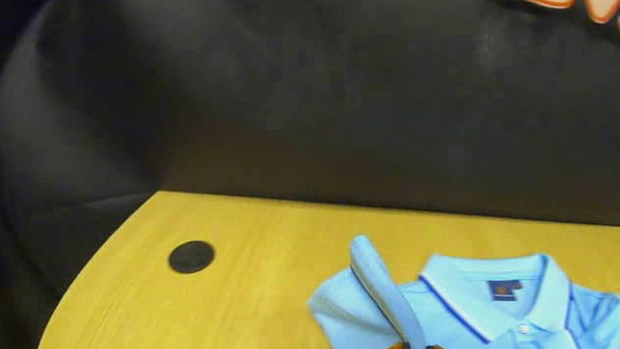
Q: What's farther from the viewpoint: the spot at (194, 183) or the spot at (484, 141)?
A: the spot at (194, 183)
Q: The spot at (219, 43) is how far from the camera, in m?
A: about 0.321 m
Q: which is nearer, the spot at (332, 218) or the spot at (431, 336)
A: the spot at (431, 336)
